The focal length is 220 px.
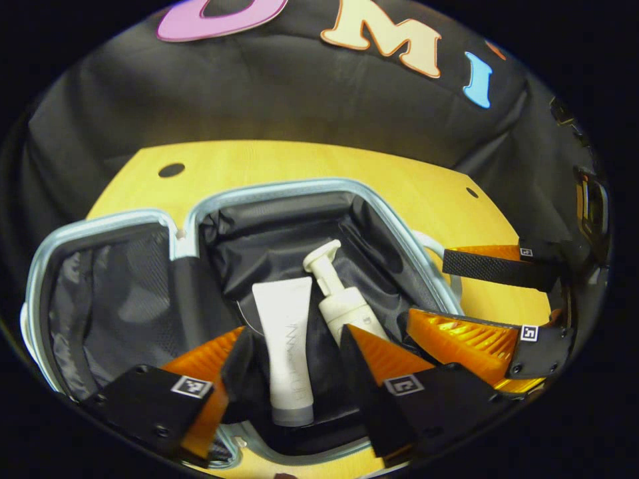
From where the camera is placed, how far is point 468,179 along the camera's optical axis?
73.2cm

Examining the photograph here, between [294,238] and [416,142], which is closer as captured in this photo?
[294,238]

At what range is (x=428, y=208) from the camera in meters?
0.445

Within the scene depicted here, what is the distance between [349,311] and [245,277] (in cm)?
11.0

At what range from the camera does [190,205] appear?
0.933 feet

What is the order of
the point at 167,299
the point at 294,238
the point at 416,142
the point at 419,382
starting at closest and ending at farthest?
the point at 419,382, the point at 167,299, the point at 294,238, the point at 416,142

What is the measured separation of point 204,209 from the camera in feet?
0.623

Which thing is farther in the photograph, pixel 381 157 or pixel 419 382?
pixel 381 157

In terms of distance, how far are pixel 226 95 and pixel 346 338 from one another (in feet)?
1.732

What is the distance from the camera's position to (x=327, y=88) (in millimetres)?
370

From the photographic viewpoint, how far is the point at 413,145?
57.3 cm

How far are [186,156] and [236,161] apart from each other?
12.9 centimetres

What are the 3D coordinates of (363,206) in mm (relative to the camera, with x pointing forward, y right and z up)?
(269, 57, 48)

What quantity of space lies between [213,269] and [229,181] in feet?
0.762

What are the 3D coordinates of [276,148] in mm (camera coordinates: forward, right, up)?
(459, -97, 247)

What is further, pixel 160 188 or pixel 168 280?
pixel 160 188

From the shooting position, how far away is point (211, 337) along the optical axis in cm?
11.9

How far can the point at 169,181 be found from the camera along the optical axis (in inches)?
12.19

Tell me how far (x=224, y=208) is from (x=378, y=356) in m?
0.205

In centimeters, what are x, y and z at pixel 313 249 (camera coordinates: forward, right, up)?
(25.4, -0.7, -1.3)

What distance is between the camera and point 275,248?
0.784 ft

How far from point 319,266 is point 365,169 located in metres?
0.366

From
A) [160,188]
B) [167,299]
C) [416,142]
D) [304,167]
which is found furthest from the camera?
[416,142]
